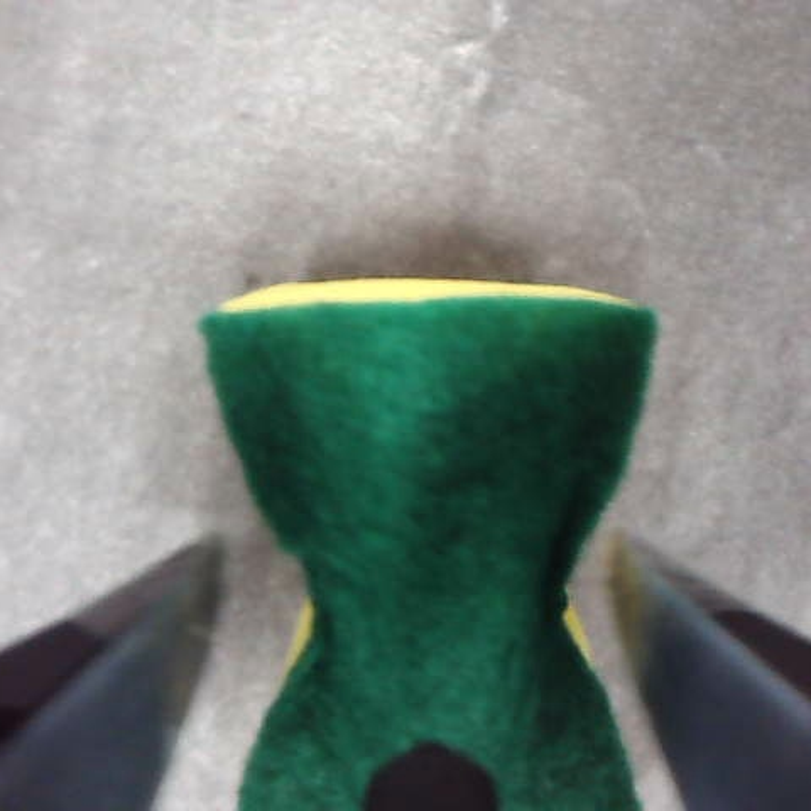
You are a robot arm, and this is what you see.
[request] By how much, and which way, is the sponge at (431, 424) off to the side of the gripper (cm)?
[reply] right: 0.2
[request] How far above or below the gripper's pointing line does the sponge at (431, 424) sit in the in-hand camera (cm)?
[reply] up: 3.2
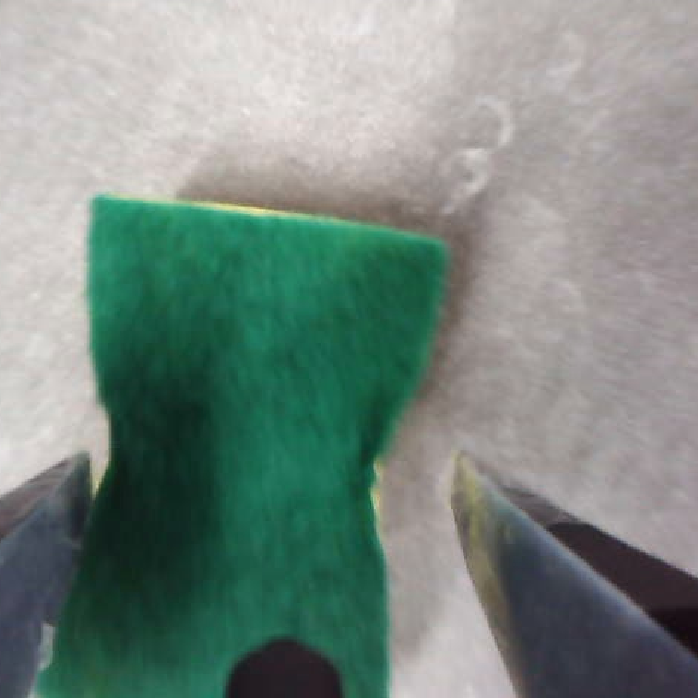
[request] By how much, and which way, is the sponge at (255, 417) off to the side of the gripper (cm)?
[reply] left: 0.3
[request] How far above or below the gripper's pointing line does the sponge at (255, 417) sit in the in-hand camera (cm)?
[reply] up: 1.5
